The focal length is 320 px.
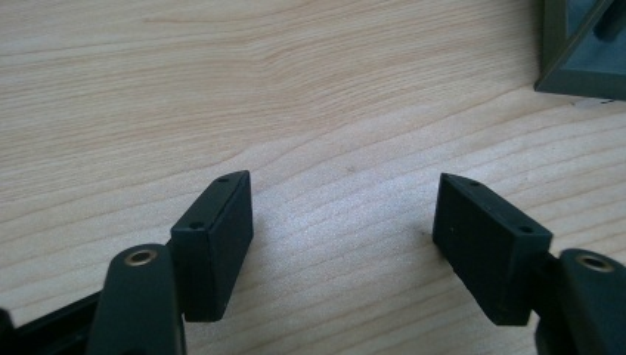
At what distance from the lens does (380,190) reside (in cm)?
11.9

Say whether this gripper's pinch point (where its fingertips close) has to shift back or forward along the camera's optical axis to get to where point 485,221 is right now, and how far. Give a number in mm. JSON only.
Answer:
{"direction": "back", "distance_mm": 41}

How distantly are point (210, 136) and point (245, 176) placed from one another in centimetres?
4.9

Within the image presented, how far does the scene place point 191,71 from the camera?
0.147 metres

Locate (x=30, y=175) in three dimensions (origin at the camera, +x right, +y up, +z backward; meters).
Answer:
(-0.106, 0.001, -0.119)

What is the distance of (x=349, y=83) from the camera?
0.477ft

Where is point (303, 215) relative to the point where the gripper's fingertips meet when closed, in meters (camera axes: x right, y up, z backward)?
(-0.014, -0.007, -0.001)

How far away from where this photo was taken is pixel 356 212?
0.114 metres

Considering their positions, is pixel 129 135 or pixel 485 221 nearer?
pixel 485 221

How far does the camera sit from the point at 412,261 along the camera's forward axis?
0.348 feet

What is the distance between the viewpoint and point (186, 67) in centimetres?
14.9

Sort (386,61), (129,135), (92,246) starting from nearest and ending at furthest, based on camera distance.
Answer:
(92,246) → (129,135) → (386,61)

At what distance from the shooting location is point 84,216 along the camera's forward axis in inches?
4.40

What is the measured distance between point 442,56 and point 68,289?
178mm

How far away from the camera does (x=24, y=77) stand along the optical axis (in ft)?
0.472

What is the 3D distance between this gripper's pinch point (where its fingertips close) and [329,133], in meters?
0.031

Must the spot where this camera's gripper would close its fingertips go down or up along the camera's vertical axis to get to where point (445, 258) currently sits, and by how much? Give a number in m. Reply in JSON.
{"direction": "down", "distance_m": 0.021}

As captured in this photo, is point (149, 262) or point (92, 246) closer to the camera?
point (149, 262)

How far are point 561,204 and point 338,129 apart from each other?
0.088 metres

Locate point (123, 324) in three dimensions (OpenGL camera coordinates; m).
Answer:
(-0.029, -0.022, -0.048)

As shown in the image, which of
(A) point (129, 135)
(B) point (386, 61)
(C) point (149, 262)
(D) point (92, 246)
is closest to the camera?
(C) point (149, 262)

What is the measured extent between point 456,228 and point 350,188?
4.4cm

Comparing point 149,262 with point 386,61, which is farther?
point 386,61

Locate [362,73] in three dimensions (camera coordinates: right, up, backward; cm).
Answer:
(2.4, 4.8, -14.9)

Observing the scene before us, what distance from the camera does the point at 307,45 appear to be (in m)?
0.158

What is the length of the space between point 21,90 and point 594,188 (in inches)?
9.45
